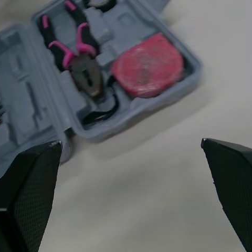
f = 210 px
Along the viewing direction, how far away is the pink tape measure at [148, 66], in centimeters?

18.1 cm

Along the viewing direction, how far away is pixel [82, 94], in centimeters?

19.1 cm

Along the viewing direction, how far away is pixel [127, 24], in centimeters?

22.8 cm

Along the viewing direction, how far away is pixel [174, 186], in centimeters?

16.5 cm

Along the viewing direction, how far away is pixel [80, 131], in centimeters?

17.2 cm

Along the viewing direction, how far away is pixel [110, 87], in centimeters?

19.7 cm

